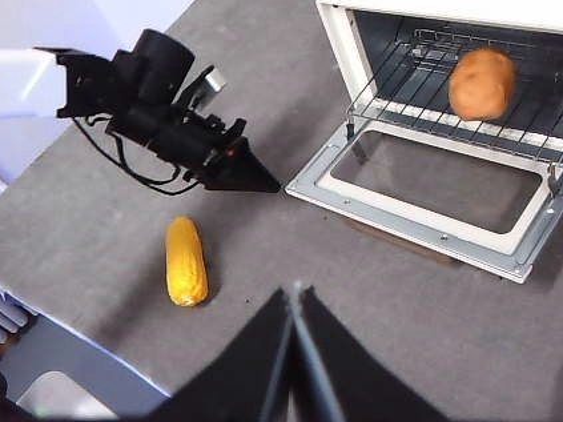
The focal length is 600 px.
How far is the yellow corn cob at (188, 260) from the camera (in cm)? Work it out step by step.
Real size ≈ 4.2 cm
Endpoints: (167, 262), (203, 260)
Apparent size = √((203 − 167)² + (262 − 260)²) = 36 px
Distance from the camera = focal length × real size / apparent size = 600 × 4.2 / 36 = 70.0 cm
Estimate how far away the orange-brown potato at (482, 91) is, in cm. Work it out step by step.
Real size ≈ 7.1 cm
Endpoints: (482, 48), (482, 119)
Apparent size = 119 − 48 = 71 px
Distance from the camera = focal length × real size / apparent size = 600 × 7.1 / 71 = 60.0 cm
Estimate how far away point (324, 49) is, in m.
0.947
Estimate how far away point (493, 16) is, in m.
0.537
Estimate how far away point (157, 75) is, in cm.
63.1
